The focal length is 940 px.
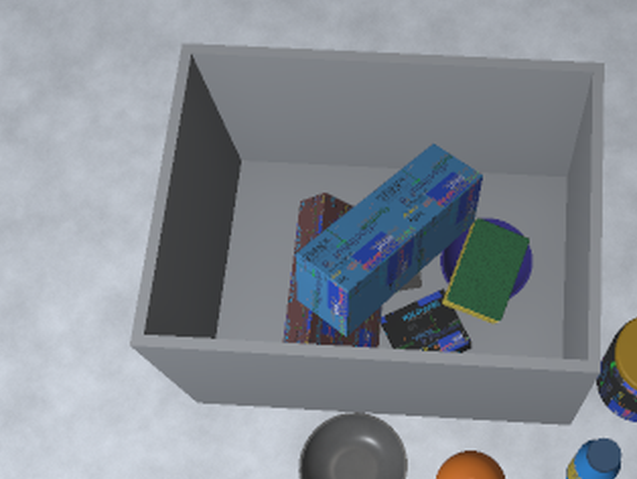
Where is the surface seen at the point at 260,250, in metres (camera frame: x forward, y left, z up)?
(1.080, 0.064, -0.013)

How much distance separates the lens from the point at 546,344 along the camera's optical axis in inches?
39.03

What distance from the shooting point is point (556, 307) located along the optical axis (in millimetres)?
1006

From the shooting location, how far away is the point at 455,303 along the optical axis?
950mm

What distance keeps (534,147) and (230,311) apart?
380 mm

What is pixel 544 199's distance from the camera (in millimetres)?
1057

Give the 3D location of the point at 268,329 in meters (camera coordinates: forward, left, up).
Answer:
(1.042, 0.054, -0.099)

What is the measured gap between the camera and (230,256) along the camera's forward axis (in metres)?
1.083

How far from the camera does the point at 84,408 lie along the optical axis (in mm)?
1040

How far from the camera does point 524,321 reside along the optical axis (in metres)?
1.005

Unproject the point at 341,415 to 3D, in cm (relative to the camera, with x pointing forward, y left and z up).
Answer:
(96.4, -2.3, -18.1)

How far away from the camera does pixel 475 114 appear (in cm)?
96.4

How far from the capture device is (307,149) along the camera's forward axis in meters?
1.081

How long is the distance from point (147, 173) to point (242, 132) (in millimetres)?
144
